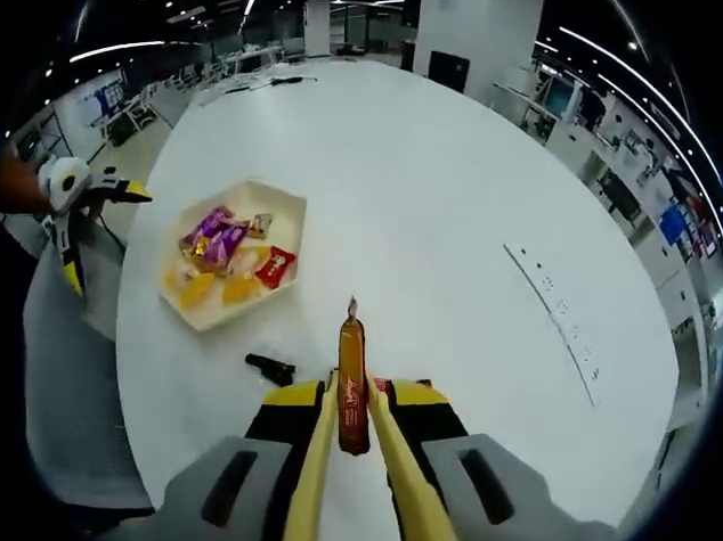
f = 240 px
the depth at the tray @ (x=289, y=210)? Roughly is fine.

0.30 metres

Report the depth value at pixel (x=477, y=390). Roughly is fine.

0.20 metres

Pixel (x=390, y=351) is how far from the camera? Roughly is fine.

0.23 metres

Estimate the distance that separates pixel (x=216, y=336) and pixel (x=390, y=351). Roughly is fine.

0.19 metres

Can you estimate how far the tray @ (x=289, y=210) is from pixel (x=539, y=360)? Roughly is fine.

0.37 metres

